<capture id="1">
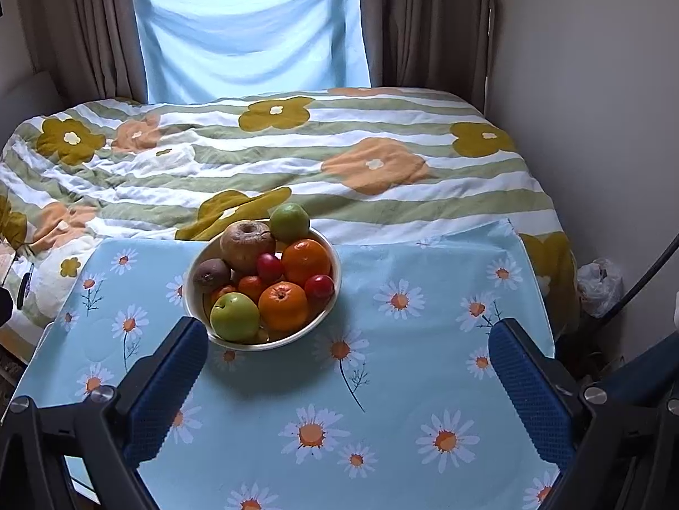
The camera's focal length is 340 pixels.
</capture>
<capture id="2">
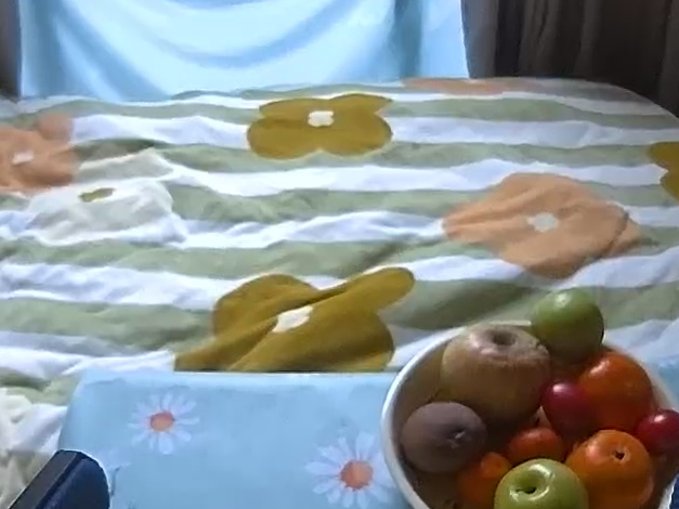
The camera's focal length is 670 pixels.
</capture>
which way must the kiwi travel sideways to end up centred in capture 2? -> left
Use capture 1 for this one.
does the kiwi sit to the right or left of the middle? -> left
